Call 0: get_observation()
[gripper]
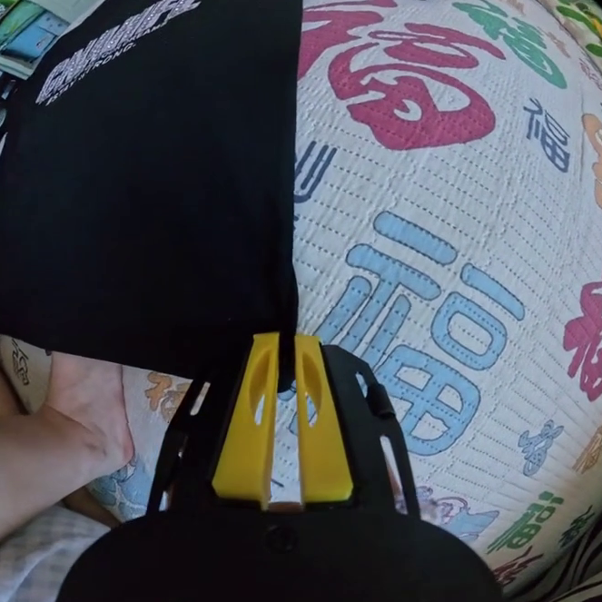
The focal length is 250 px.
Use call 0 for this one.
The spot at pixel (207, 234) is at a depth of 155 mm.
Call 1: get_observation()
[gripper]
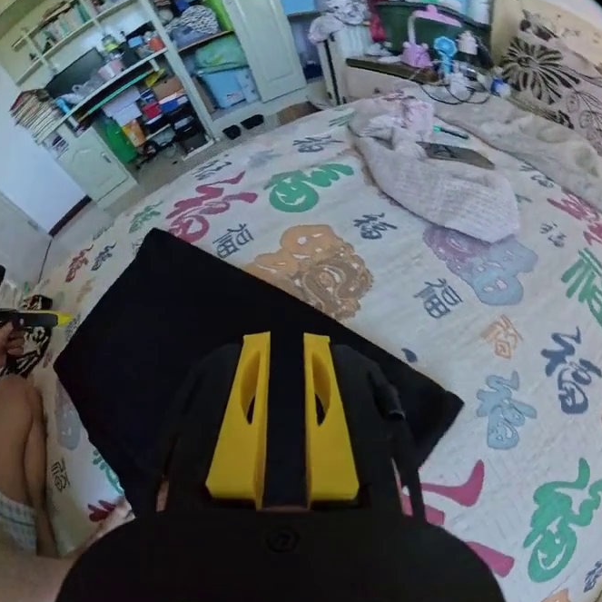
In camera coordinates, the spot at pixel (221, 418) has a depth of 71 mm.
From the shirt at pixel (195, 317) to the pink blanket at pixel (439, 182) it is 384 mm.
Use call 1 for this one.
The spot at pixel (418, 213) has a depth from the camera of 335 mm.
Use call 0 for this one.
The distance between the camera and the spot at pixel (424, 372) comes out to 135 mm.
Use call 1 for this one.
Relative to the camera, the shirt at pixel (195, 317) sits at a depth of 316 mm.
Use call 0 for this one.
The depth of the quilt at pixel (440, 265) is 132 mm.
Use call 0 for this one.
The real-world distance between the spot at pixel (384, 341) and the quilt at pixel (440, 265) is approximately 54 mm.
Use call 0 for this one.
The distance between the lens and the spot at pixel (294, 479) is 148 mm.
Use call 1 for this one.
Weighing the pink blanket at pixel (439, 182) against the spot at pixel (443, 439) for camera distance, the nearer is the spot at pixel (443, 439).
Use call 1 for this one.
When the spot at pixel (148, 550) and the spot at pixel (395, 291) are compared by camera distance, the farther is the spot at pixel (395, 291).
